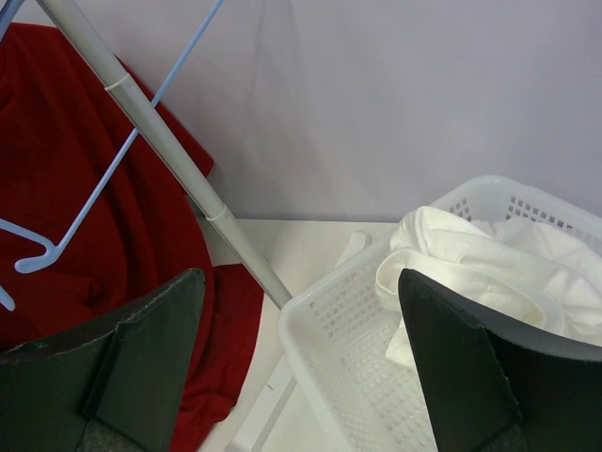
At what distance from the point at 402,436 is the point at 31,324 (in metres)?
0.417

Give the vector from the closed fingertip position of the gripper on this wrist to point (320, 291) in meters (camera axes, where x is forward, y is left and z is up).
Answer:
(0.300, -0.021, -0.055)

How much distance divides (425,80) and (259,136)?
270 millimetres

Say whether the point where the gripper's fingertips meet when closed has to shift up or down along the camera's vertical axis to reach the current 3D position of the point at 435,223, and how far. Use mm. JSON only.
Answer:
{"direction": "up", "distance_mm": 26}

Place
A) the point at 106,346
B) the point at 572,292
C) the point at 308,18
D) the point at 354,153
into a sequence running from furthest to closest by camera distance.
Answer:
the point at 354,153, the point at 308,18, the point at 572,292, the point at 106,346

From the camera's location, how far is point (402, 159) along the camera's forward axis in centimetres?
52.6

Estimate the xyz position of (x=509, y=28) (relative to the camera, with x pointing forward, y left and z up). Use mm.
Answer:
(360, -203, 199)

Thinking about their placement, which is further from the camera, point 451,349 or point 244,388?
point 244,388

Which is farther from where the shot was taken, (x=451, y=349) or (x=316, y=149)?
(x=316, y=149)

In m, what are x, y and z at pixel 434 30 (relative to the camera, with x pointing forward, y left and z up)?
(0.386, -0.137, 0.211)

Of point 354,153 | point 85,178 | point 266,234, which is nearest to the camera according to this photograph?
point 85,178

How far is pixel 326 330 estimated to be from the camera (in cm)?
47.0

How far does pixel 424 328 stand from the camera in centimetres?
12.1

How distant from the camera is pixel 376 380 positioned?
445 millimetres

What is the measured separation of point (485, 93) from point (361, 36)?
156 mm

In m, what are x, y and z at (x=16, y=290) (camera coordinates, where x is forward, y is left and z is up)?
(0.376, 0.298, -0.062)

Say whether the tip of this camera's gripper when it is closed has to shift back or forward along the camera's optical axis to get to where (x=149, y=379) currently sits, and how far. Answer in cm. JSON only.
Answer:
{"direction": "back", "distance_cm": 5.2}

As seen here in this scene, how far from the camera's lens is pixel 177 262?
1.946ft

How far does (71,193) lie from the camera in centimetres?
46.4

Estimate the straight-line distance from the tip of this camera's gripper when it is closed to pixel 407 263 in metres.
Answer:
0.229

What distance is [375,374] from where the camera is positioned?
45.1cm

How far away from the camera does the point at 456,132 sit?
46.4cm

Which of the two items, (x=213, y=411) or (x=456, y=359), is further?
(x=213, y=411)

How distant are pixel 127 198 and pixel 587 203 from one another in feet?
2.043

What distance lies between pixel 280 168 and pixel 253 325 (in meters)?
0.262

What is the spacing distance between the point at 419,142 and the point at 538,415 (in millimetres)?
471

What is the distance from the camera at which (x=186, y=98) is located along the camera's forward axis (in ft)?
1.909
